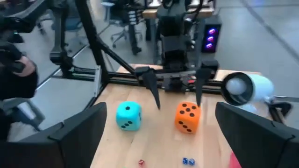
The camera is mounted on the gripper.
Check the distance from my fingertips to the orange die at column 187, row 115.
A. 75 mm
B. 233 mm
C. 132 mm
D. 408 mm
D.

